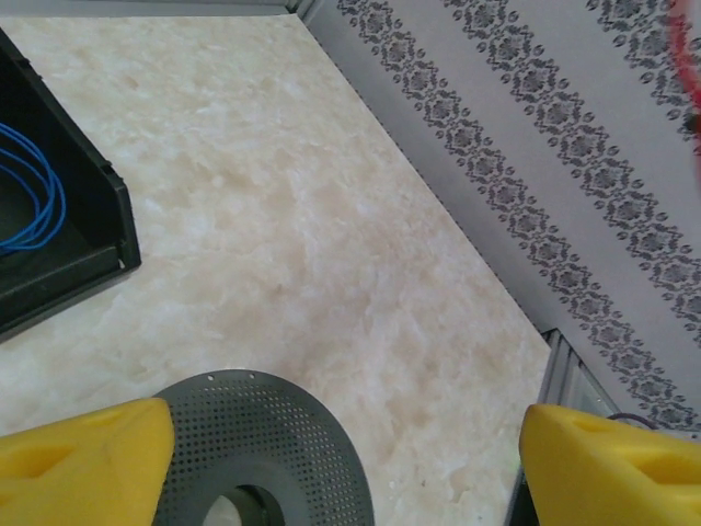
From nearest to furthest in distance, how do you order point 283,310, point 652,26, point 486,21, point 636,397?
point 283,310 < point 652,26 < point 486,21 < point 636,397

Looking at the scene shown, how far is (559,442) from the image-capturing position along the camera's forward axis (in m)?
0.08

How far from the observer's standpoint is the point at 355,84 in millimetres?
767

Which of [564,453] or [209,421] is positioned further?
[209,421]

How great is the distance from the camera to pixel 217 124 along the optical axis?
0.48m

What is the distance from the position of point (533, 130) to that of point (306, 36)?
0.39 m

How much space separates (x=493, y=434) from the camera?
0.54 m

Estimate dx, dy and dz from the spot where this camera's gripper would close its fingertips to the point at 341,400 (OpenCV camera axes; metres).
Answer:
(-0.003, 0.096, 0.325)

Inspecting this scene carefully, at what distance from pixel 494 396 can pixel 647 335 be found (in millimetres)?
323

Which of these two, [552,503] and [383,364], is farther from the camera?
[383,364]

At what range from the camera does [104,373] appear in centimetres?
30.5

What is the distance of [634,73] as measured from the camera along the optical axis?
1.834 ft

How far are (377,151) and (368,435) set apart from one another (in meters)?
0.42

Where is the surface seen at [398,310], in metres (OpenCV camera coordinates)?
(0.067, 0.054, 0.530)

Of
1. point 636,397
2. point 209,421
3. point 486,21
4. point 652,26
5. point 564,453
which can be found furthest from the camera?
point 636,397

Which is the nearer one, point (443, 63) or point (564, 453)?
point (564, 453)

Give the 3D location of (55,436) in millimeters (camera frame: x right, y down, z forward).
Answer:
(-50, 29, 74)

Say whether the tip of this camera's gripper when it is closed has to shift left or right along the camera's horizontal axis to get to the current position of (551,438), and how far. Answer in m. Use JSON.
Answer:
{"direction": "right", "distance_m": 0.039}

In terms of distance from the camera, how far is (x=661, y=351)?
2.267 ft

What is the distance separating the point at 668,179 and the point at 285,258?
21.21 inches

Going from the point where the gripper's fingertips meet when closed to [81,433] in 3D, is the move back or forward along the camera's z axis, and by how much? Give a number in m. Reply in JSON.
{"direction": "back", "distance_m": 0.019}

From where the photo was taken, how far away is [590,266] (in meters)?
0.69

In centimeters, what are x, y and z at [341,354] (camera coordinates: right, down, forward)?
(-0.2, 9.0, 44.5)

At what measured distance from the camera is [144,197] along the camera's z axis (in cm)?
38.6

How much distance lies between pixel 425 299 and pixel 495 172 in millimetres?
278

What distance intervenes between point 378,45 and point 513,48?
218mm

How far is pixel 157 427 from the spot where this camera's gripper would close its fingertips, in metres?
0.04
